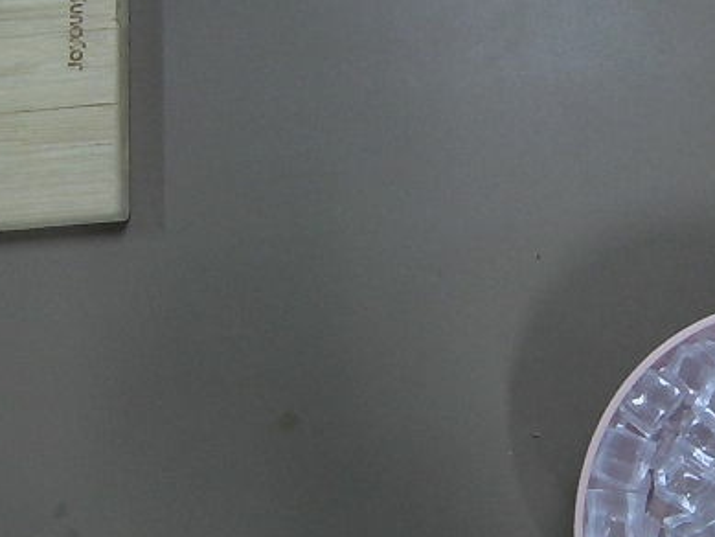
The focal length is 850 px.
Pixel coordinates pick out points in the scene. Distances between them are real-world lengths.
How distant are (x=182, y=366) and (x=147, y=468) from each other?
0.056 meters

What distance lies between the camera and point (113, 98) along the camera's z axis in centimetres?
48.7

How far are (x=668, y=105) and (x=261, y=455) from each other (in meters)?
0.295

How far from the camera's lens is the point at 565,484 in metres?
0.449

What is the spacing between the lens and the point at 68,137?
19.24 inches

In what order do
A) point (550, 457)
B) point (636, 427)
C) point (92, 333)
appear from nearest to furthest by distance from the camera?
point (636, 427) < point (550, 457) < point (92, 333)

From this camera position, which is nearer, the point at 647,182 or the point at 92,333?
the point at 647,182

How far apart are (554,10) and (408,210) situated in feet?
0.473

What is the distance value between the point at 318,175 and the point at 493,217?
0.102m

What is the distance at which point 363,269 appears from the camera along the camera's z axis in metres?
0.475

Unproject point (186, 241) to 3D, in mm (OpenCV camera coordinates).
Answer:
(-95, -16, 490)

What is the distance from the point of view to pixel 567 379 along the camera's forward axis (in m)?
0.454

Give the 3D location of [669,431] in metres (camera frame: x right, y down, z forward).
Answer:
(0.145, 0.076, 0.390)

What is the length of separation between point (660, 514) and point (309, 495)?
181mm

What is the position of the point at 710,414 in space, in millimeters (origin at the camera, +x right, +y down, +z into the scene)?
(161, 67, 380)

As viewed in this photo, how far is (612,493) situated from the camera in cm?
37.9

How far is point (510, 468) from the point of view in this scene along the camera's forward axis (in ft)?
1.488

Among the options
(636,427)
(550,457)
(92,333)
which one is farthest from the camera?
(92,333)

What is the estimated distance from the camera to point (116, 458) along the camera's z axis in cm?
48.3

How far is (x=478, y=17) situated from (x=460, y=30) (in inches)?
0.52

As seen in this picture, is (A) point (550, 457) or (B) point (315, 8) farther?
(B) point (315, 8)

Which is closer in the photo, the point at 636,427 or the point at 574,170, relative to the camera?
the point at 636,427

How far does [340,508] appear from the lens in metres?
0.464
